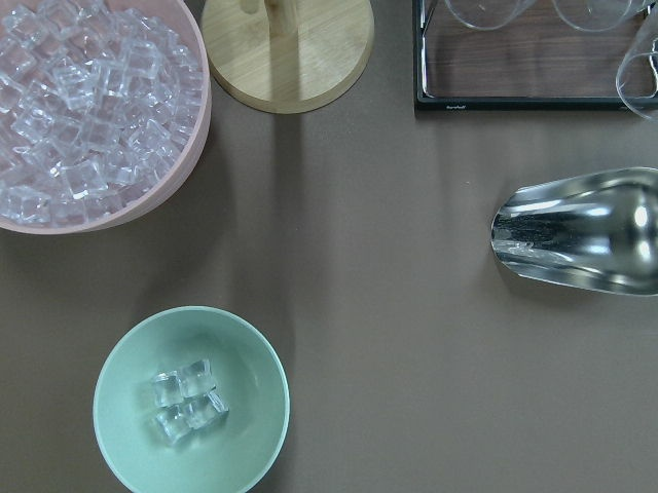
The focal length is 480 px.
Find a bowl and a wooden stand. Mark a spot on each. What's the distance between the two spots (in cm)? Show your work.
Bowl: pixel (247, 411), depth ≈ 38.1 cm
Wooden stand: pixel (288, 51), depth ≈ 40.6 cm
Difference in the image plane ≈ 30.0 cm
Depth difference = 40.6 − 38.1 = 2.5 cm
Straight-line distance = √(difference in the image plane² + depth difference²) = √(30.0² + 2.5²) = 30.1 cm
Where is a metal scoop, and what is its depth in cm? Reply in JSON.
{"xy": [586, 231], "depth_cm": 36.7}
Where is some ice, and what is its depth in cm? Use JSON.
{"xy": [189, 406], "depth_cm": 37.5}
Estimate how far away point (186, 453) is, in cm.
37.0
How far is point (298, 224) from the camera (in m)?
0.398
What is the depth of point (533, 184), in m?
0.402
